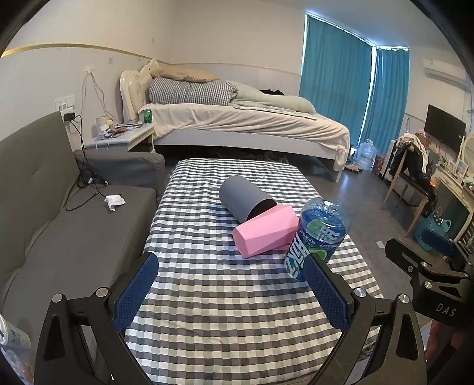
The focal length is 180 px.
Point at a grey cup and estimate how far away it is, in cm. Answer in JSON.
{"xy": [245, 198], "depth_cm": 30.8}
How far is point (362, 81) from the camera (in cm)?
221.0
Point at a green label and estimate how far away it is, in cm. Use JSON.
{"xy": [317, 237], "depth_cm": 19.5}
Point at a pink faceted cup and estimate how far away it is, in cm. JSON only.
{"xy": [264, 231], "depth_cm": 26.0}
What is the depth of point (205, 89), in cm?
142.4
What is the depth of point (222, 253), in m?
0.28
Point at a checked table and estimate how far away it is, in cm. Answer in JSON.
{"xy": [225, 310], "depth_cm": 20.3}
